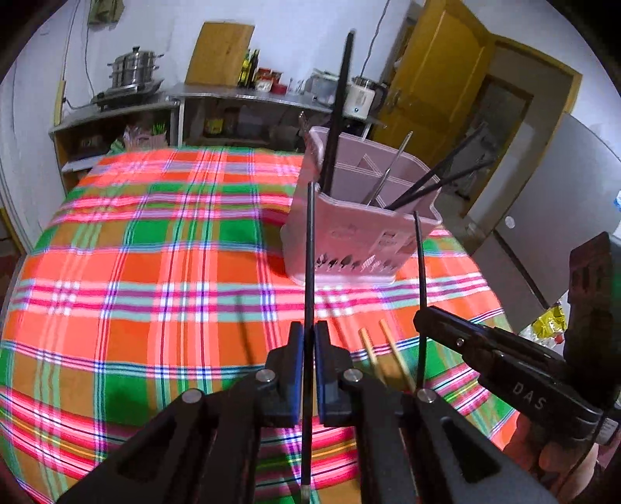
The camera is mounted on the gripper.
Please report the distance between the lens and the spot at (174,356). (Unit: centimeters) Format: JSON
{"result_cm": 16.6}
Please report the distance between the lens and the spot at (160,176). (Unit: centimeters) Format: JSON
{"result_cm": 32.5}
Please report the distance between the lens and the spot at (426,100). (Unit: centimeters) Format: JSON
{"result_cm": 116.2}
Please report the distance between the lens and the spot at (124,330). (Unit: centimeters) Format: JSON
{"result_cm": 16.0}
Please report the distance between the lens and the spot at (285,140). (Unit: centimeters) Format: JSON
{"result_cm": 136.1}
